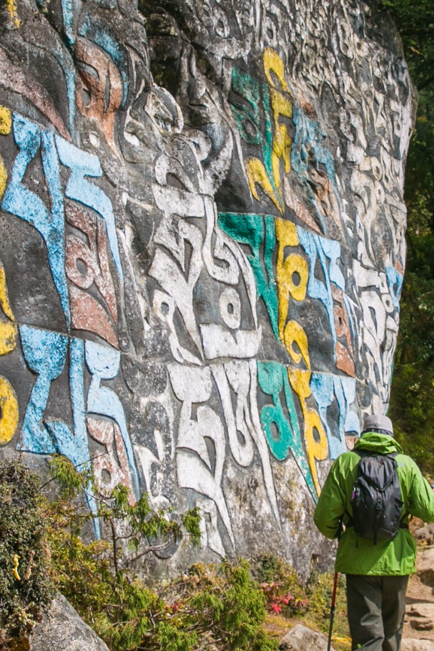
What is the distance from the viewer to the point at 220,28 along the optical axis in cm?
928

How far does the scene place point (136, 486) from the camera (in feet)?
21.8

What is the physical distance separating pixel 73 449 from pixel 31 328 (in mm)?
779

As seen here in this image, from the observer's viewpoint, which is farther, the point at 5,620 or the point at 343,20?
the point at 343,20

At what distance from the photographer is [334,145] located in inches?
464

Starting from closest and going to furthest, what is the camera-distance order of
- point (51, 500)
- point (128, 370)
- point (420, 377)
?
point (51, 500)
point (128, 370)
point (420, 377)

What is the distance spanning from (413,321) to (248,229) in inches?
281

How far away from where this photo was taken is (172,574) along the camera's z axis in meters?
6.68

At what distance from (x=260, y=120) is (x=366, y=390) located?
11.9 ft

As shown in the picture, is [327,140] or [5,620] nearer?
[5,620]

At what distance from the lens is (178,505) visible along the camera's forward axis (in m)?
7.06

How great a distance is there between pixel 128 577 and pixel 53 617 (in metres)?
1.91

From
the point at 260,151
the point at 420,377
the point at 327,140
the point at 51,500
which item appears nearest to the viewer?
the point at 51,500

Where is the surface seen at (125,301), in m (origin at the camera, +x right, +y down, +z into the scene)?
(-0.64, -0.17, 7.04)

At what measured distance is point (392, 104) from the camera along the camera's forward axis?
45.3 ft

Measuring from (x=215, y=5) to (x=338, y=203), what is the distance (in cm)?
319

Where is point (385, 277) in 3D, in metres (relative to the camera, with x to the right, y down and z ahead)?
(2.21, -0.63, 12.93)

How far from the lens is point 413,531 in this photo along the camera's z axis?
11792 mm

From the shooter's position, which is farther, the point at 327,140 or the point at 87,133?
the point at 327,140

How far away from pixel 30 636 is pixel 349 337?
7.74 m

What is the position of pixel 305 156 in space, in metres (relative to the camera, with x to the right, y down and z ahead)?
(0.98, -1.87, 10.84)

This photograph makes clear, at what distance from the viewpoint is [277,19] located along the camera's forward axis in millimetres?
10587

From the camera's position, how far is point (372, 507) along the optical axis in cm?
566
